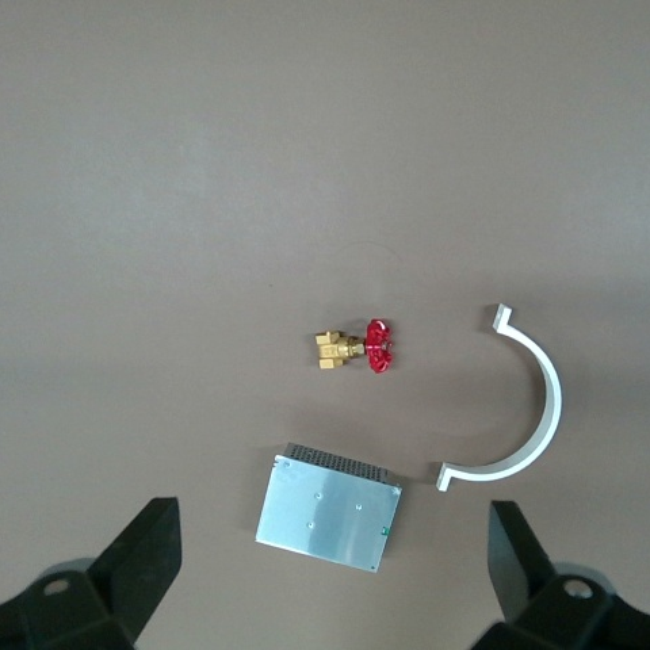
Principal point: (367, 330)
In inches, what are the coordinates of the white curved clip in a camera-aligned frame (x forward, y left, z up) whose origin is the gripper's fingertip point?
(14.5, -6.4, -2.8)
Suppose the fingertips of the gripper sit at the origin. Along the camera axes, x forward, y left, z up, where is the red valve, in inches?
(13.0, -0.9, 1.9)
